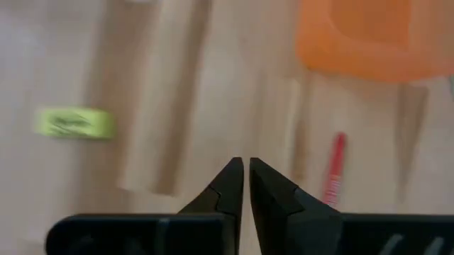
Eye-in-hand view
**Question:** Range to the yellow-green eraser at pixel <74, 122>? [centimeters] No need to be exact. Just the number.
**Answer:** 18

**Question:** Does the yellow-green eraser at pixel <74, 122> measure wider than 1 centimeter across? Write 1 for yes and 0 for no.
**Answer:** 1

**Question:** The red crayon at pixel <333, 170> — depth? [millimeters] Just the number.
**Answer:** 198

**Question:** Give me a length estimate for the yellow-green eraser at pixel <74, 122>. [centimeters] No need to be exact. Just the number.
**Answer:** 6

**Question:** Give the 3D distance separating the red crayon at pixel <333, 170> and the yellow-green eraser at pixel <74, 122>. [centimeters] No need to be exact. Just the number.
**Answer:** 22

